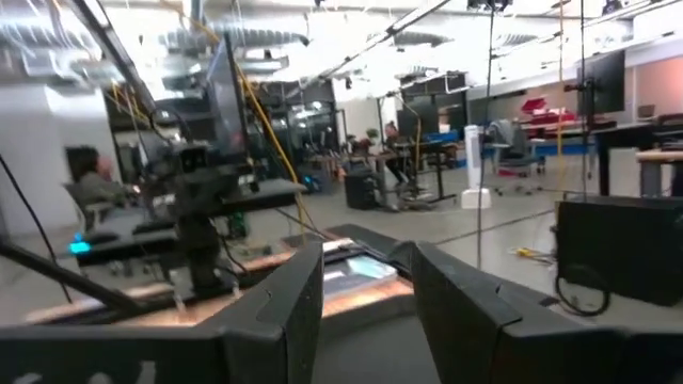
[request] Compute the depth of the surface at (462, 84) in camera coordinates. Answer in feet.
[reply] About 17.4 ft.
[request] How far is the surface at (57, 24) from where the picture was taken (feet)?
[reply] About 12.6 ft.
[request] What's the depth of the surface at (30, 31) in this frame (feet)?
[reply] About 12.5 ft.
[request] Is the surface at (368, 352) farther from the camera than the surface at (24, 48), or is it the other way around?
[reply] The surface at (24, 48).
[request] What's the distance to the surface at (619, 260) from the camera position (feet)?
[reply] About 6.7 ft.
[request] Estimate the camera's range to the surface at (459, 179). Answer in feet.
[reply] About 17.6 ft.
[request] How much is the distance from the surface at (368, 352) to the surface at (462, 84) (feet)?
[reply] About 18.1 ft.
